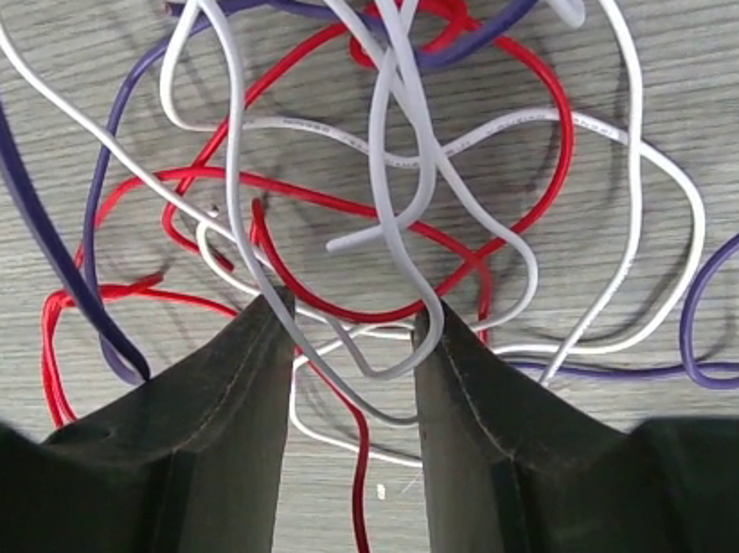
The estimated depth of point [540, 453] from the camera is 7.1 cm.
In this image, the depth of point [391, 304] is roughly 15.8 cm.
The segment joining point [462, 230] and point [590, 148] has a length of 3.0 cm.
From the lens, point [177, 54] is about 11.4 cm away.
Of the pair point [351, 325] and point [462, 230], the one farther out is point [351, 325].
From where the picture was taken, point [509, 291] is about 14.8 cm away.
The distance from the camera to point [590, 148] is 12.0 cm.
